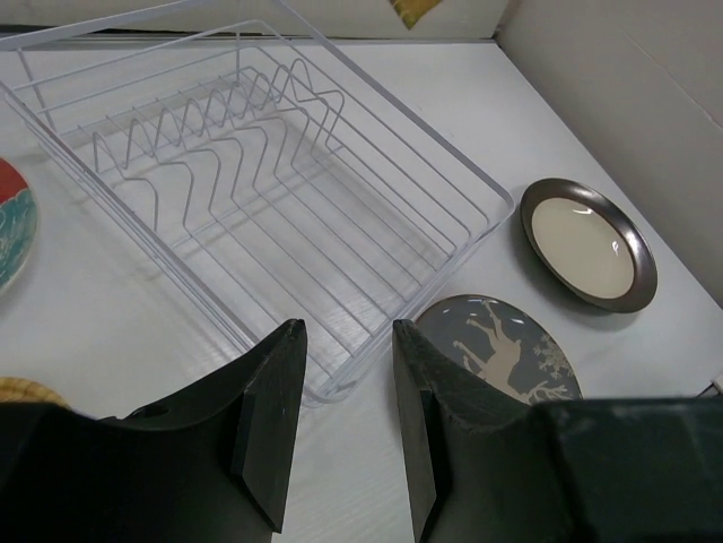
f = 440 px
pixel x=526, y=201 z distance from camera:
61 cm
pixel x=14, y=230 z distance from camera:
38 cm
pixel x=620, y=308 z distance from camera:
56 cm
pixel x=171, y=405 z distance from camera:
8 cm
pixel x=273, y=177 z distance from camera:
52 cm
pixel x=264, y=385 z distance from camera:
9 cm
